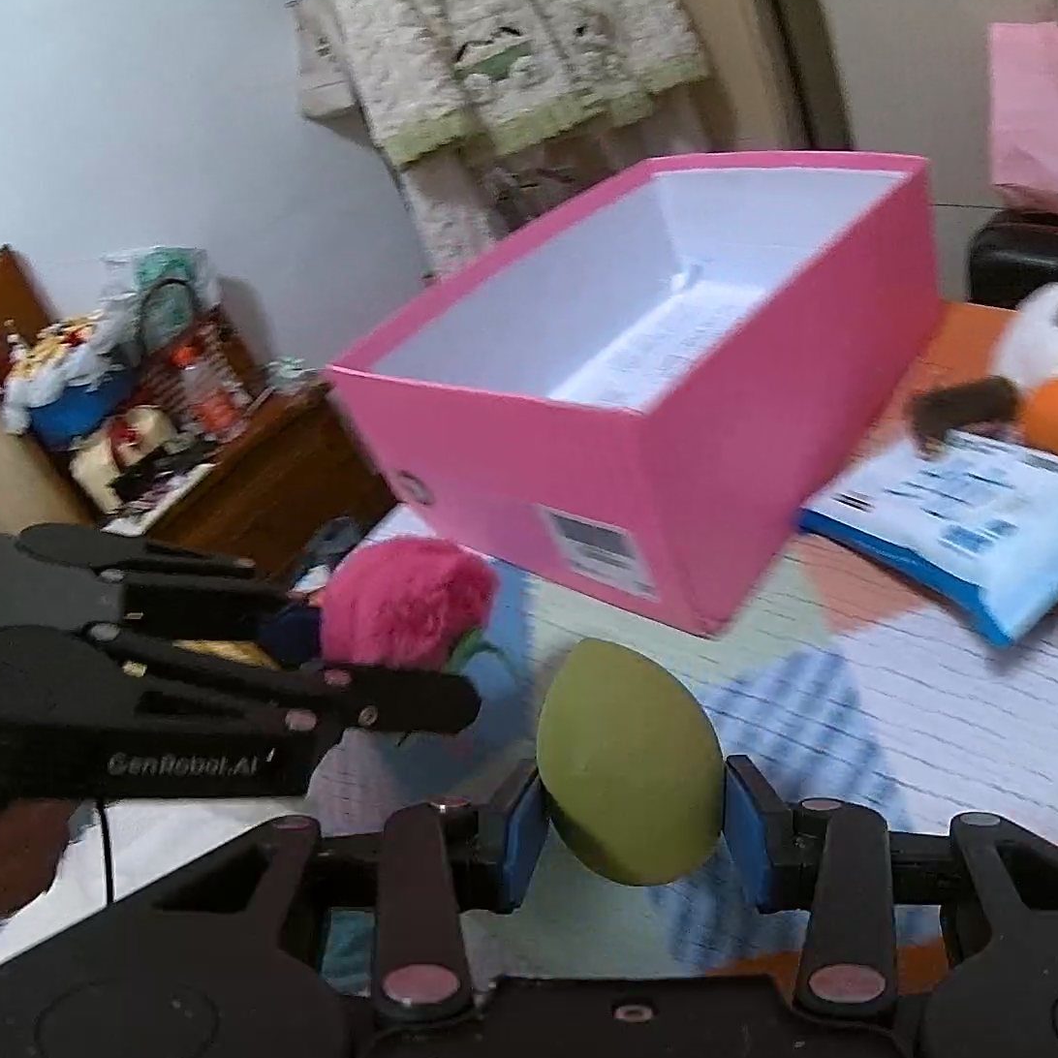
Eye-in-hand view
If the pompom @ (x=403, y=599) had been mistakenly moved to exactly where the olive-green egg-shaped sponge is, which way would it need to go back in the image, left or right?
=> left
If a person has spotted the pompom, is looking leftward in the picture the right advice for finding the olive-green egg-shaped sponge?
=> no
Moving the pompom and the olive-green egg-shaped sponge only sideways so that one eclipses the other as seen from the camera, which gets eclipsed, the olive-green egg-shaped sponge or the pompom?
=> the pompom
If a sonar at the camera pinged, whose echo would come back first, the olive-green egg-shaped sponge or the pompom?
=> the olive-green egg-shaped sponge
